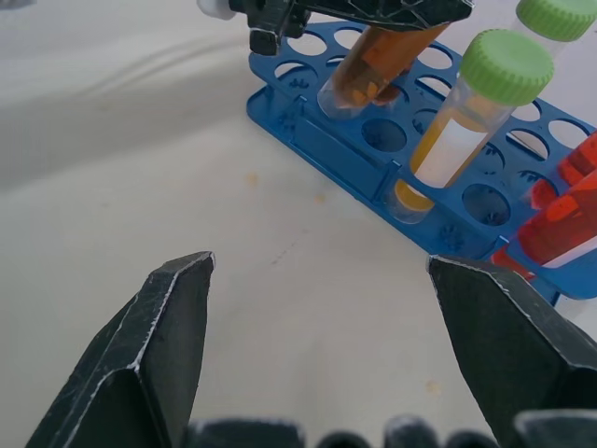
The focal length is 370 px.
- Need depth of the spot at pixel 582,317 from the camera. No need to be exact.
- The spot at pixel 582,317 sits about 24 centimetres away.
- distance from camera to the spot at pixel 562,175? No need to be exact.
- Looks like 23 centimetres.
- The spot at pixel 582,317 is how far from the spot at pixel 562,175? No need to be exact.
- I get 10 centimetres.
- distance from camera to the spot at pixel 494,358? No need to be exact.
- The spot at pixel 494,358 sits about 7 centimetres away.
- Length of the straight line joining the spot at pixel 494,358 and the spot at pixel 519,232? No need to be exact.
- roughly 15 centimetres
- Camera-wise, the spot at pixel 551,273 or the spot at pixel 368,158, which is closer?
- The spot at pixel 551,273 is nearer.
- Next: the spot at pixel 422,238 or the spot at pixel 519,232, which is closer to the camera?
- The spot at pixel 519,232 is the nearer one.
